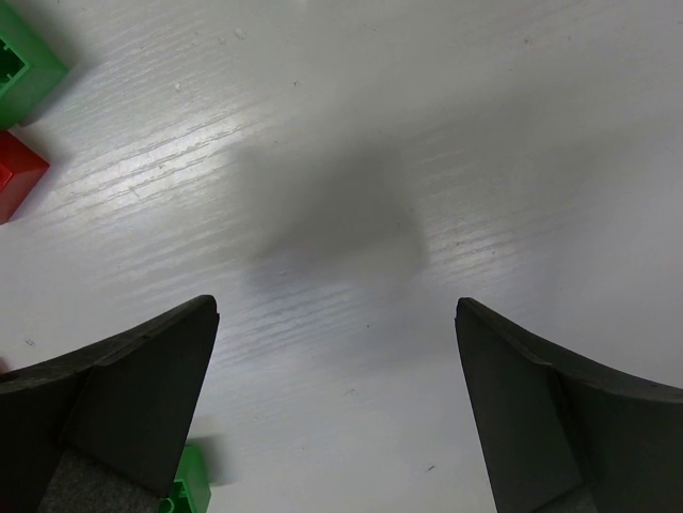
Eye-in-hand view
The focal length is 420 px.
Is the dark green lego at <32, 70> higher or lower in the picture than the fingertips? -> Higher.
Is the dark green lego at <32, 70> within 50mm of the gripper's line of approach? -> no
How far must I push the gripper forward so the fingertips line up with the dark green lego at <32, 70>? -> Approximately 1.6in.
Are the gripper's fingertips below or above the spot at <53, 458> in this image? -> Above.
